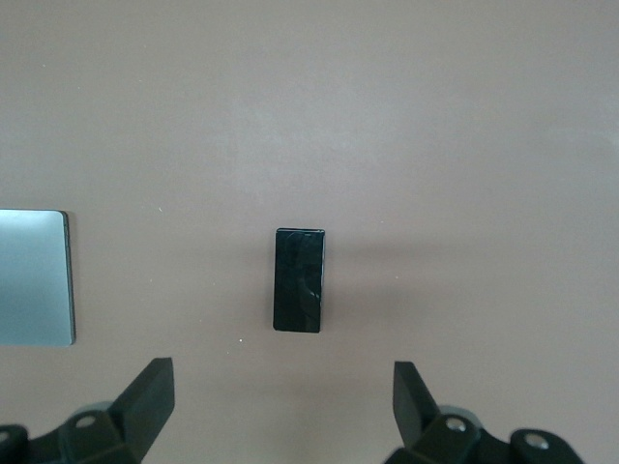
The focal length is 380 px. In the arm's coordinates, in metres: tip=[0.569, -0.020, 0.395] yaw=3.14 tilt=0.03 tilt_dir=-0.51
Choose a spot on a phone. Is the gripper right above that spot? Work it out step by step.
Phone: pixel (300, 246)
Going straight down, the gripper lands at: (309, 247)
Gap right in the picture ≈ -0.013 m
Gap up in the picture ≈ 0.000 m
Picture right, in the arm's axes = (cos(yaw), sin(yaw)) = (cos(3.14), sin(3.14)) = (-1.000, 0.002)
Picture up, in the arm's axes = (-sin(yaw), cos(yaw)) = (-0.002, -1.000)
Move = gap right × picture right + gap up × picture up = -0.013 × (-1.000, 0.002) + 0.000 × (-0.002, -1.000) = (0.013, 0.000) m
Goal = tip + move = (0.569, -0.020) + (0.013, 0.000) = (0.582, -0.020) m
Length of the move = √(0.013² + 0.000²) = 0.013 m
Lined up (within 0.02 m)? 0.013 < 0.02, so yes
